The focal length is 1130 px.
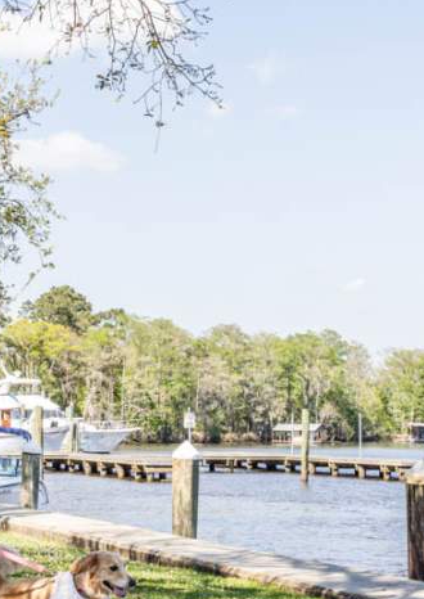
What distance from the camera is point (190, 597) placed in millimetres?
10124

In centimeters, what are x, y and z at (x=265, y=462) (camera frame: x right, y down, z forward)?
(280, 853, 5945)

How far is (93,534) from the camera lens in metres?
14.2

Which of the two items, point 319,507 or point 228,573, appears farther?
point 319,507

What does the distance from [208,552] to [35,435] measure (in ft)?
95.2

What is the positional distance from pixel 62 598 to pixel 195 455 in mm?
10105

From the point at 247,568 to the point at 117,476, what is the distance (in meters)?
42.3

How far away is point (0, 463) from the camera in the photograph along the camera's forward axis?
36026 mm

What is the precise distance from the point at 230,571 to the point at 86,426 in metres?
66.7

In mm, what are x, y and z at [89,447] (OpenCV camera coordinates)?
(-8265, 10009, 76585)

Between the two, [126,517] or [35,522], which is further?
[126,517]

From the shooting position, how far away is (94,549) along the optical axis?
43.8 ft

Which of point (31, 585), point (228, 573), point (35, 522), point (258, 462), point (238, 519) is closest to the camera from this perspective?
point (31, 585)

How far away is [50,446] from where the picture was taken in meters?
67.4

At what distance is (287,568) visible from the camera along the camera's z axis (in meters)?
12.0

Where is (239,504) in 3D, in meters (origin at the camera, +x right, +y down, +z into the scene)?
(0.94, 6.99, 38.65)

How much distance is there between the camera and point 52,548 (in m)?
13.3

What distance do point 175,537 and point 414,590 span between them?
4.66m

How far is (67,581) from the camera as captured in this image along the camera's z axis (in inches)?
222

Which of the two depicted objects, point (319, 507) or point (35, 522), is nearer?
point (35, 522)

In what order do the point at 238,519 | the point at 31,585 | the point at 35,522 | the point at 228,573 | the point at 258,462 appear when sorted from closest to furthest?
the point at 31,585 → the point at 228,573 → the point at 35,522 → the point at 238,519 → the point at 258,462

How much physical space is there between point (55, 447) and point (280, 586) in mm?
57928

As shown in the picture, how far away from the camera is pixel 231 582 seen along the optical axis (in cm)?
1135
